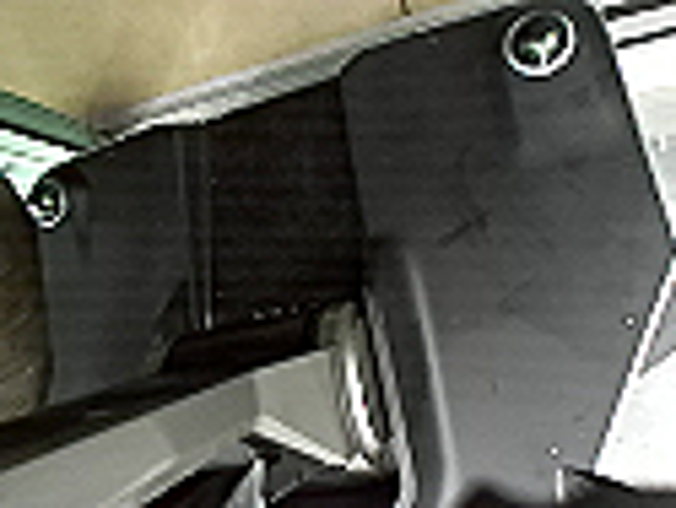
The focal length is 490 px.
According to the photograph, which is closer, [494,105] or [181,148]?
[494,105]

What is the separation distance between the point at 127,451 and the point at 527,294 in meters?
0.325

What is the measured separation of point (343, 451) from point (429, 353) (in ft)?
0.434

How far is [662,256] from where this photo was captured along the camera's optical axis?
1.222ft

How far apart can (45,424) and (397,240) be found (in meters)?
0.304

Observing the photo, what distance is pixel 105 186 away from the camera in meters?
0.564

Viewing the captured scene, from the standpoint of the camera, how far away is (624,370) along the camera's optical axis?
37.0 centimetres

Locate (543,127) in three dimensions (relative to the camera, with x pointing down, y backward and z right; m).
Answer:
(-0.107, -0.410, 0.173)

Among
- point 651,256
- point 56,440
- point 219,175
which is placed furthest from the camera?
point 219,175

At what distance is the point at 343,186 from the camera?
0.464 metres

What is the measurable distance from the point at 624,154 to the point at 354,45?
47.2cm

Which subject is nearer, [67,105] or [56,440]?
[56,440]

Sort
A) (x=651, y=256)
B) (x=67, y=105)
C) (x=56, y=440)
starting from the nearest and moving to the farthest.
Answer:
(x=56, y=440) → (x=651, y=256) → (x=67, y=105)

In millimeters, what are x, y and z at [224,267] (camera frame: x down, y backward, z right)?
(14, -502, -116)

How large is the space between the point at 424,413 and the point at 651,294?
19.8cm

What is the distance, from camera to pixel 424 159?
438mm

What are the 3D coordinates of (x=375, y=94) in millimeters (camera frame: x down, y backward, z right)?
(-150, -461, 36)

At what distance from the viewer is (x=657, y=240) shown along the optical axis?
1.231ft

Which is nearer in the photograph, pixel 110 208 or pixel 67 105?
pixel 110 208

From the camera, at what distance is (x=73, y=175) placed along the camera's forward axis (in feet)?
1.897

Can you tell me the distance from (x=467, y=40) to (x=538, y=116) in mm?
95

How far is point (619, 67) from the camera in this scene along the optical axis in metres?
0.400

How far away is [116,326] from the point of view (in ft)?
1.730
